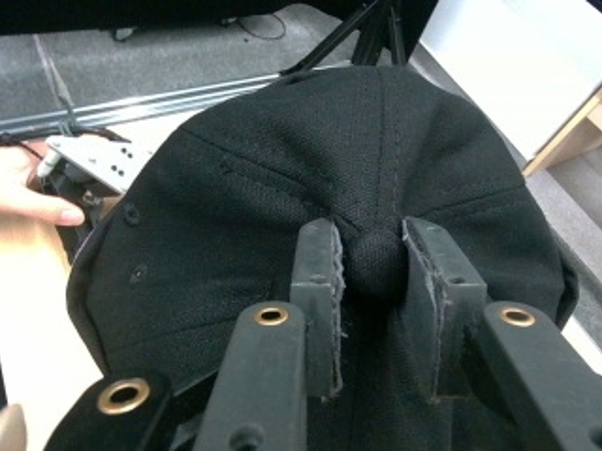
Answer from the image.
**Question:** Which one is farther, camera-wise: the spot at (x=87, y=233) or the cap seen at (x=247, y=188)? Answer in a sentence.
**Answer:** Comparing the spot at (x=87, y=233) with the cap seen at (x=247, y=188), the object at greater depth is the spot at (x=87, y=233).

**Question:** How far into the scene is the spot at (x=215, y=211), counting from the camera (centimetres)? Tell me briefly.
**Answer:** The spot at (x=215, y=211) is at a depth of 13.0 centimetres.

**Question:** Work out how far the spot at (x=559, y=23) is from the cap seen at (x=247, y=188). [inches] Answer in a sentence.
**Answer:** The cap seen at (x=247, y=188) lies at a distance from the spot at (x=559, y=23) of about 59.0 inches.

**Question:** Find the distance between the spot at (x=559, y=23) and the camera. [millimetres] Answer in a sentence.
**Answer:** Looking through the camera, the spot at (x=559, y=23) is about 1208 millimetres away.

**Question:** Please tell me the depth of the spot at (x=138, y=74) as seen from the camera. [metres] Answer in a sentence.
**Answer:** The camera is separated from the spot at (x=138, y=74) by 1.477 metres.

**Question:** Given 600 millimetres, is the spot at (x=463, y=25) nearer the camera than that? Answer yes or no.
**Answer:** no

